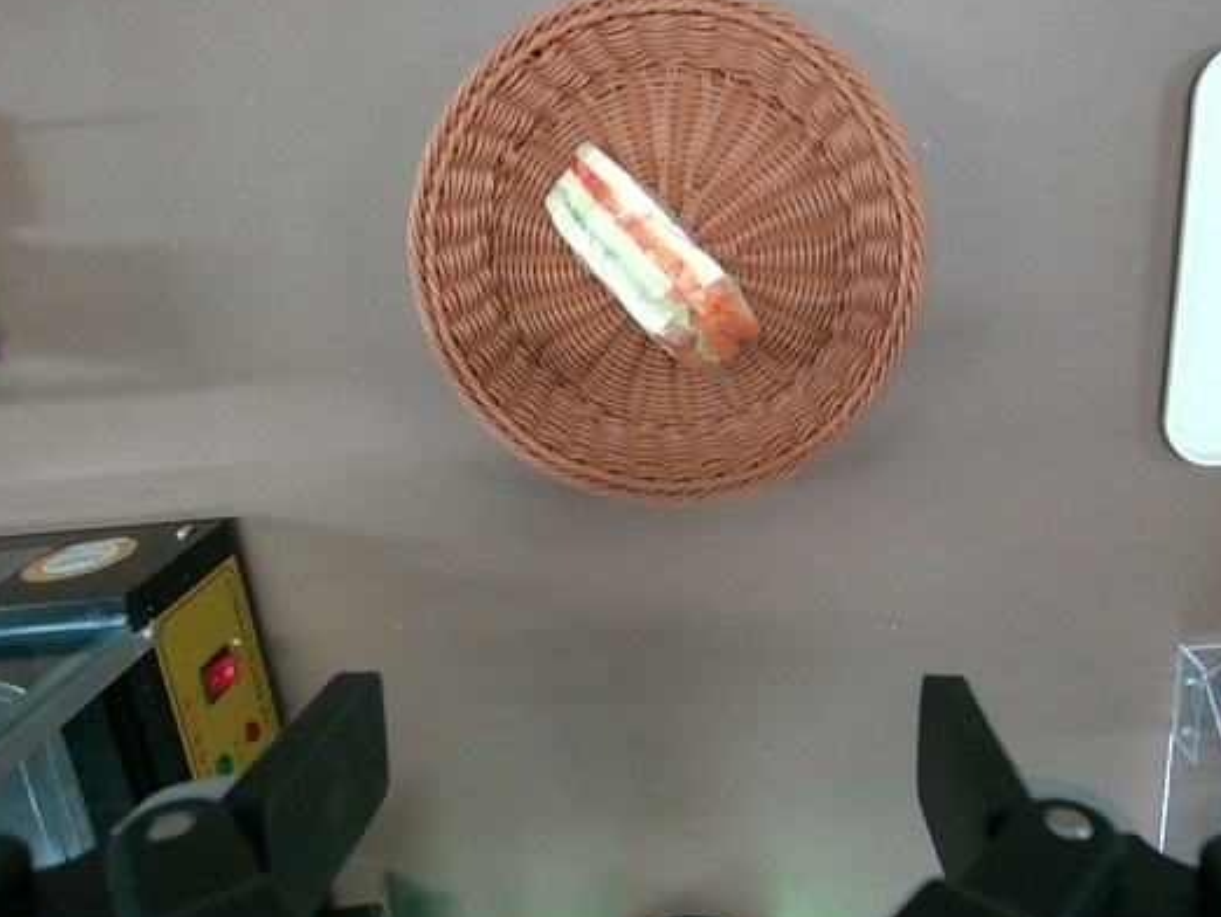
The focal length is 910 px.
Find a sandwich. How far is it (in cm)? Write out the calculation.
Pixel: (651, 258)
Edges: (615, 294), (682, 229)
Span in the image = √((682 − 615)² + (294 − 229)²) = 93 px
Real span ≈ 4.8 cm
Depth = focal length × real span ÷ span in the image = 910 × 4.8 ÷ 93 = 47.0 cm
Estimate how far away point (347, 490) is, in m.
0.61
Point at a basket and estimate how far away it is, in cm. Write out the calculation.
Pixel: (511, 377)
Edges: (413, 206), (922, 278)
Span in the image = √((922 − 413)² + (278 − 206)²) = 514 px
Real span ≈ 28.9 cm
Depth = focal length × real span ÷ span in the image = 910 × 28.9 ÷ 514 = 51.2 cm
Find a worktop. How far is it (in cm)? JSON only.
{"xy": [1025, 527], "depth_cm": 61.5}
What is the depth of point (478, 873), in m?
0.69
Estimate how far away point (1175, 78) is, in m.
0.54
